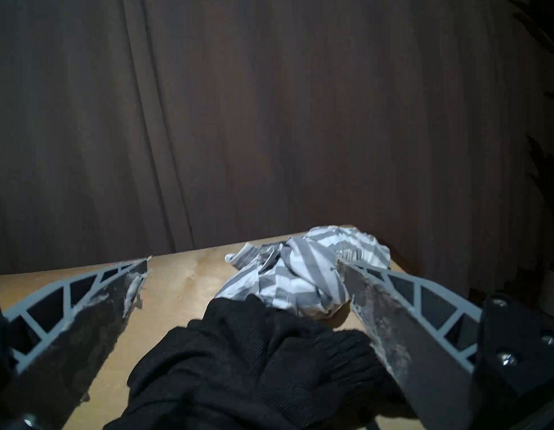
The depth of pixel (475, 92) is 105.8 cm.
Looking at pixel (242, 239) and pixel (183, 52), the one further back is pixel (242, 239).
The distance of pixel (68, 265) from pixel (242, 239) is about 75.6 cm.
